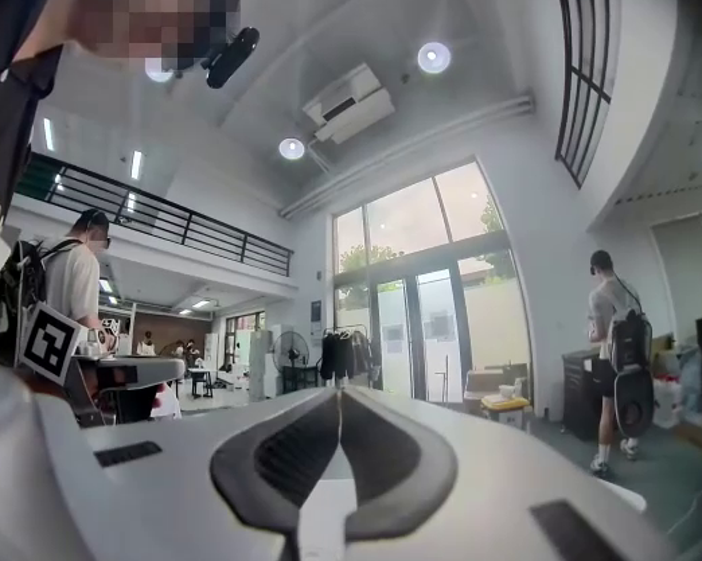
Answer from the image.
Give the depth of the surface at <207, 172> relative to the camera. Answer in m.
Around 3.75 m.
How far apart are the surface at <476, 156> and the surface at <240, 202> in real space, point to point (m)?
roughly 5.15 m
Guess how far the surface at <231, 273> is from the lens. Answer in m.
3.66 m or so.
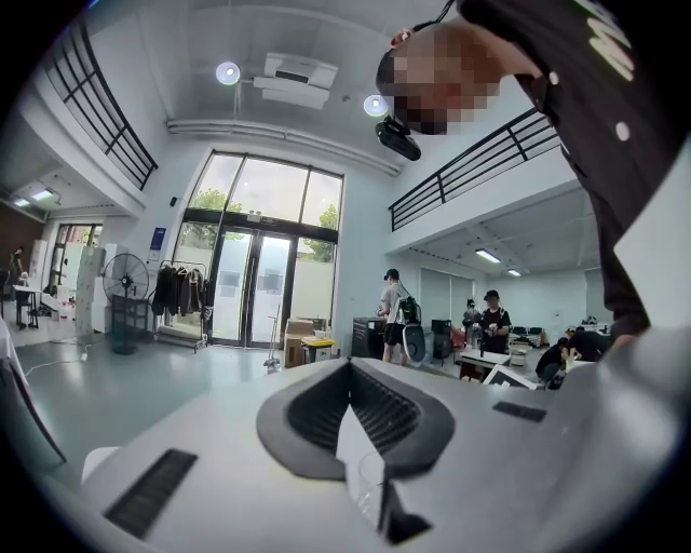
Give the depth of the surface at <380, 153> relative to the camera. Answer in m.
Around 3.93 m.
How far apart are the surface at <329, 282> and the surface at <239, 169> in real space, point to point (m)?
roughly 3.49 m
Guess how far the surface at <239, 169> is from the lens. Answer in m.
3.03 m or so.
